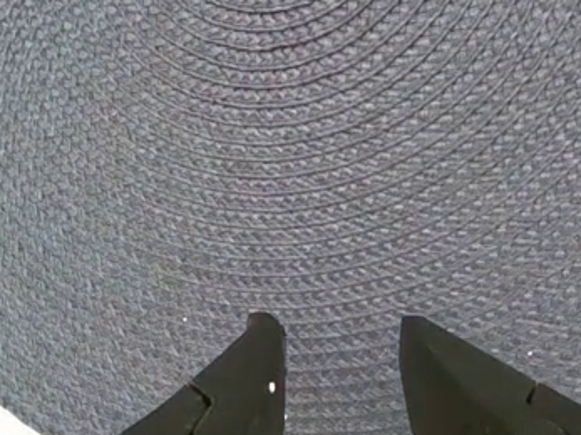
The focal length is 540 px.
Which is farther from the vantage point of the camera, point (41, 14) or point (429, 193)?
point (41, 14)

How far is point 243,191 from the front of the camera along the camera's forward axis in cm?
17.1

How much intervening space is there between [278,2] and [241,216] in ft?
0.217

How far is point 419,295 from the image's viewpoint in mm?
161

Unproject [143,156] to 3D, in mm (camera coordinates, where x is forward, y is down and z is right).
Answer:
(178, -20, -48)

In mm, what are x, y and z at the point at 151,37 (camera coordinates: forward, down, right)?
(176, -57, -44)

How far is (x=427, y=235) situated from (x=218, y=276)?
0.066 meters

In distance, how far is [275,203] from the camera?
0.556 ft

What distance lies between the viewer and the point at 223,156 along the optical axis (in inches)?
6.78

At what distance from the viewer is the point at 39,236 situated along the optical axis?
0.186 metres

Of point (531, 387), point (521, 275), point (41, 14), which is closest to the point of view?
point (531, 387)

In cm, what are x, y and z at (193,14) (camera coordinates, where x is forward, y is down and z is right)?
(17.3, -6.4, -3.0)

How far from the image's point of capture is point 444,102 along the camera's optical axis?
6.23 inches

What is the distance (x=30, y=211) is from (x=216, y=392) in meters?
0.142

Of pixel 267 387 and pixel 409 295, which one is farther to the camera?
pixel 409 295

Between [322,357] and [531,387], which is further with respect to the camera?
[322,357]

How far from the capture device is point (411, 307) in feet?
0.530

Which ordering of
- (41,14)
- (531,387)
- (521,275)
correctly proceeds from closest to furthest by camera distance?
(531,387) → (521,275) → (41,14)

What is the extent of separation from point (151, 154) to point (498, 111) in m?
0.107

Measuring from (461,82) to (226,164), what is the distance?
0.074 m

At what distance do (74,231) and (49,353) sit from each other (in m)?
0.044

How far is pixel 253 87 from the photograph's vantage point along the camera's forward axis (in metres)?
0.170

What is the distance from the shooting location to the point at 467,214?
15.8 centimetres
